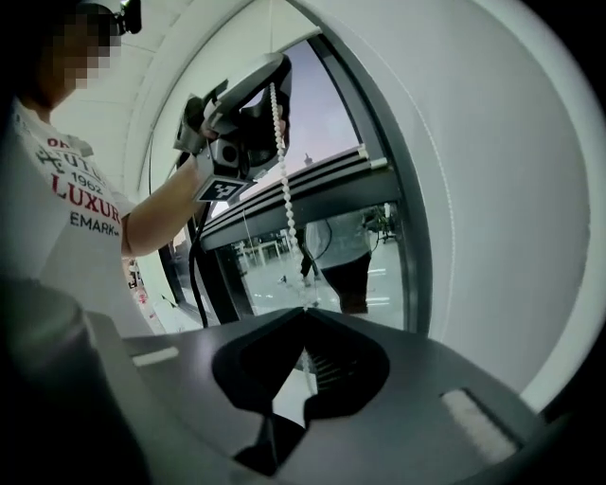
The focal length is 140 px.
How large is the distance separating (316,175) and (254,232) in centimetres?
26.4

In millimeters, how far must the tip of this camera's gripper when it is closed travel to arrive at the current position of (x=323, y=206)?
265

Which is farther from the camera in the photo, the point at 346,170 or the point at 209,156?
the point at 346,170

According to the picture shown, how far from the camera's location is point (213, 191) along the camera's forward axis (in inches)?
5.80

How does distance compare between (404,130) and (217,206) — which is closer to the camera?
(404,130)

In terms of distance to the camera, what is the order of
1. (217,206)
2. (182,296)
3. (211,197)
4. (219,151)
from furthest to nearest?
1. (182,296)
2. (217,206)
3. (211,197)
4. (219,151)

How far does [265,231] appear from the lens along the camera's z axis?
424mm

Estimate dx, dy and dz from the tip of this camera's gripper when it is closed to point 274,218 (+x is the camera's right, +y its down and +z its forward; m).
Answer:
(-0.084, -0.114, 0.294)

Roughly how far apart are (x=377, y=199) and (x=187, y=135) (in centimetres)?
32.6

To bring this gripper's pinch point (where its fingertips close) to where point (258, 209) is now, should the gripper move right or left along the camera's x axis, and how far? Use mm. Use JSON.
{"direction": "left", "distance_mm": 137}

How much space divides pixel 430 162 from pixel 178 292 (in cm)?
260.1

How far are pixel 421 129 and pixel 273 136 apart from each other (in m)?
0.260

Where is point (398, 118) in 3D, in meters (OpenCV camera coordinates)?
(0.170, -0.223, 0.188)

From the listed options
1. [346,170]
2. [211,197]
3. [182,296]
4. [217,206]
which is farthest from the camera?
[182,296]

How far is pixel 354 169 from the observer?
27.5 cm

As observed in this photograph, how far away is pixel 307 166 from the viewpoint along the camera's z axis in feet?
1.083

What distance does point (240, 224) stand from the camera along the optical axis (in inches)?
18.38

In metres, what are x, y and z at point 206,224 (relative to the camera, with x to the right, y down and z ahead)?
(-0.443, -0.065, 0.564)

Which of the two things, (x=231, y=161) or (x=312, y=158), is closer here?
(x=231, y=161)

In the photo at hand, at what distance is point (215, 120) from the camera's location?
11.5 centimetres

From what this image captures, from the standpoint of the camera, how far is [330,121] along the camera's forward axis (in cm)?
29.4

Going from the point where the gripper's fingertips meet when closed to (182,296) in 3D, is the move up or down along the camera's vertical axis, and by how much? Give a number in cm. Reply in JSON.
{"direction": "down", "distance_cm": 75.7}

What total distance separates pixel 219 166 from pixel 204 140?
41 mm

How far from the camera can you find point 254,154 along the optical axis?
14.5 centimetres

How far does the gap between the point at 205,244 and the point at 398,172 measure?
0.774m

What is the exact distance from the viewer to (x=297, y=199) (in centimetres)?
35.7

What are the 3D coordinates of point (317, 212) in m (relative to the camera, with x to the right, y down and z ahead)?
(0.028, -0.065, 0.342)
